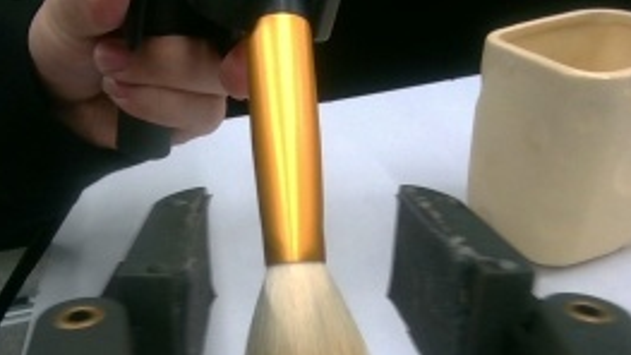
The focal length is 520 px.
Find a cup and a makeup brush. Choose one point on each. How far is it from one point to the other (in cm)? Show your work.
Cup: pixel (601, 75), depth ≈ 21.4 cm
Makeup brush: pixel (305, 353), depth ≈ 7.4 cm
Difference in the image plane ≈ 15.8 cm
Depth difference = 21.4 − 7.4 = 14.0 cm
Distance = √(difference in the image plane² + depth difference²) = √(15.8² + 14.0²) = 21.1 cm
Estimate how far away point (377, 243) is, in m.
0.321
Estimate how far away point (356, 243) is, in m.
0.323
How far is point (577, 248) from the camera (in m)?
0.267
